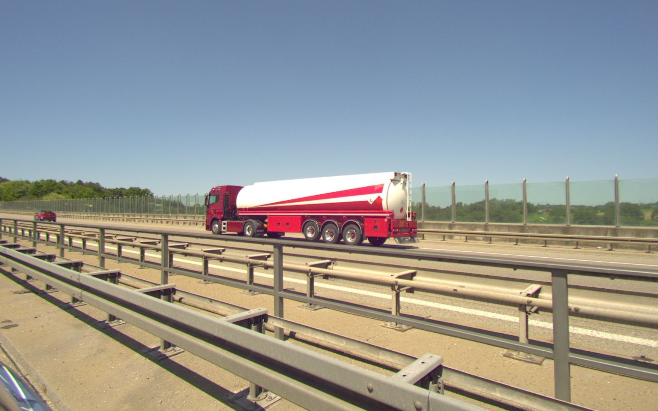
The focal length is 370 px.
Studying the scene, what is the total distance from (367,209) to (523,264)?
22.9 feet

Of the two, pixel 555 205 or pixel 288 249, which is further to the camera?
pixel 555 205

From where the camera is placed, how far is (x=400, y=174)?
16884mm

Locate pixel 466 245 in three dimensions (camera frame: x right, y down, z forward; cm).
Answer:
(762, 216, 2121)

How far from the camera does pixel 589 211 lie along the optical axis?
19.3 metres

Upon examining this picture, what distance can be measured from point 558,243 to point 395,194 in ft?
32.6

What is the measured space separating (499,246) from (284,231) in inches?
453

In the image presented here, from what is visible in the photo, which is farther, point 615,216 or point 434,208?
point 615,216

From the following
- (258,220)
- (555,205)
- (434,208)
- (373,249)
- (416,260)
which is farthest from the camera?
(258,220)

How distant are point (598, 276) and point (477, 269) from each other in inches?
111

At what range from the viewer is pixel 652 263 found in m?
14.0

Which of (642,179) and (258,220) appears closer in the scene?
(642,179)

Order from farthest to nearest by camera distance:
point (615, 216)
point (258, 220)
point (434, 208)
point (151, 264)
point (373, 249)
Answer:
1. point (258, 220)
2. point (615, 216)
3. point (373, 249)
4. point (434, 208)
5. point (151, 264)

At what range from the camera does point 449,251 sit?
17.6 meters

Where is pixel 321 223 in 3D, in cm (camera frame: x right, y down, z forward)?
(-40, 89, 1898)

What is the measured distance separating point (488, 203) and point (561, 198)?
363 centimetres

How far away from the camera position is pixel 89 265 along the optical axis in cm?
891

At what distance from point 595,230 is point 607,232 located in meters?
0.44

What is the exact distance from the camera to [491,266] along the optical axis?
38.9ft

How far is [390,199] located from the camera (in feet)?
54.7

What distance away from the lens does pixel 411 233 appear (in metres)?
15.9

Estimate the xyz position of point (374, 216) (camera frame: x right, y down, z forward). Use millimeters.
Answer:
(2065, 472, 17116)

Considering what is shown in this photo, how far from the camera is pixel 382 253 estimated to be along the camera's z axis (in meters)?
15.5
